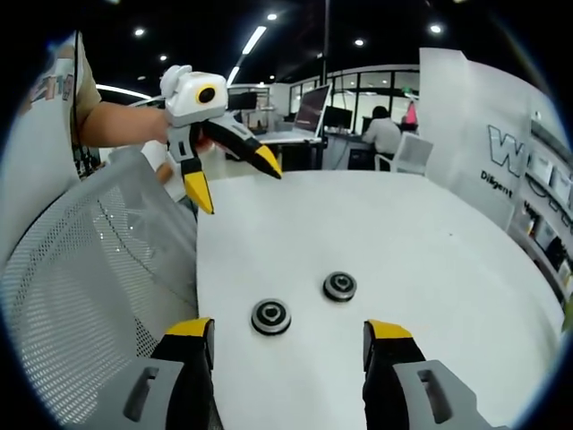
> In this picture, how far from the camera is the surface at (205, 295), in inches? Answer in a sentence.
The surface at (205, 295) is at a depth of 8.5 in.
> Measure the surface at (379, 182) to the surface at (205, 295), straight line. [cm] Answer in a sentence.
The direct distance between the surface at (379, 182) and the surface at (205, 295) works out to 68.2 cm.
